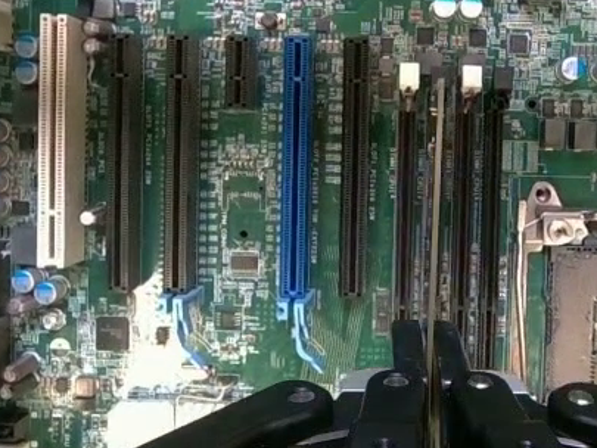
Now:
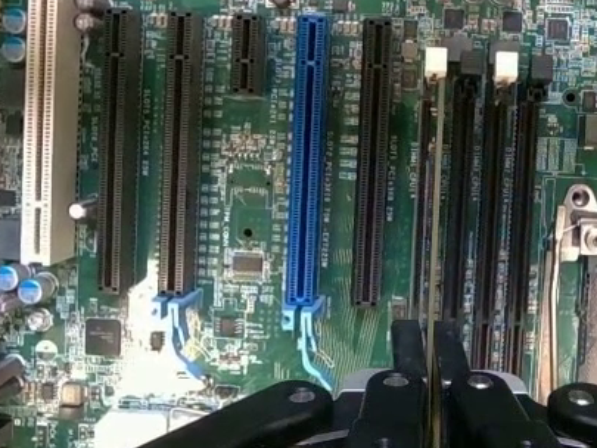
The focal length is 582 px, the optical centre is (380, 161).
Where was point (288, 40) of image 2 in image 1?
[276, 58]
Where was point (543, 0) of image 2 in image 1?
[504, 18]
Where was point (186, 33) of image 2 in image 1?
[184, 54]
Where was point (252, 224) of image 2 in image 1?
[247, 226]
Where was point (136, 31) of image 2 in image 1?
[137, 53]
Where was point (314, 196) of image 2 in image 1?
[303, 199]
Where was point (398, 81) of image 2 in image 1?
[376, 93]
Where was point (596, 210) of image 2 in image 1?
[557, 204]
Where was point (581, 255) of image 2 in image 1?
[545, 246]
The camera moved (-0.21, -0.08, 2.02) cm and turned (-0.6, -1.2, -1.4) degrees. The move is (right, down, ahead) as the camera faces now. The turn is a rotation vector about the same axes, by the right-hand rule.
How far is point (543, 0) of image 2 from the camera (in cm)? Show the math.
In image 1: (504, 18)
Lens distortion: small
Without the rotation = (504, 18) rotated by (0.6, 1.2, 1.4) degrees = (521, 14)
Disparity in x = 521 − 543 = -22 px
Pixels from centre = 521 − 380 = 141 px
Depth = (focal length × move right − pixels from centre × move ahead) / disparity = (582 × (-0.21) − 141 × 2.02) / (-22) = (-122.22 − 284.82) / (-22) = -407.04 / (-22) = 18.5 cm
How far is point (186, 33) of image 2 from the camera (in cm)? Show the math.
In image 1: (184, 54)
Lens distortion: small
Without the rotation = (184, 54) rotated by (0.6, 1.2, 1.4) degrees = (200, 44)
Disparity in x = 200 − 186 = 14 px
Pixels from centre = 200 − 380 = -180 px
Depth = (focal length × move right − pixels from centre × move ahead) / disparity = (582 × (-0.21) − (-180) × 2.02) / 14 = (-122.22 − (-363.6)) / 14 = 241.38 / 14 = 17.2 cm
